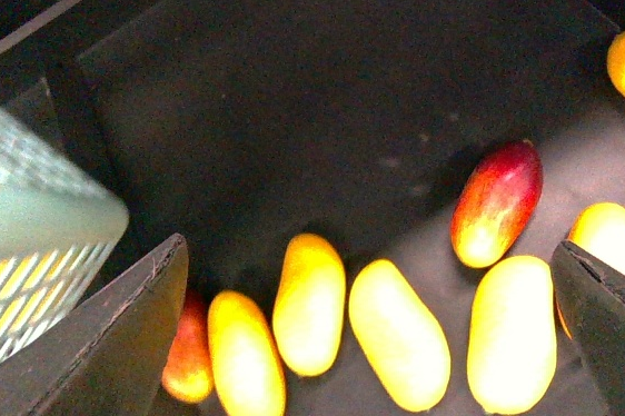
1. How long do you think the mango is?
0.124 metres
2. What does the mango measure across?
0.059 metres
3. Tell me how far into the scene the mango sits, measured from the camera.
0.365 metres
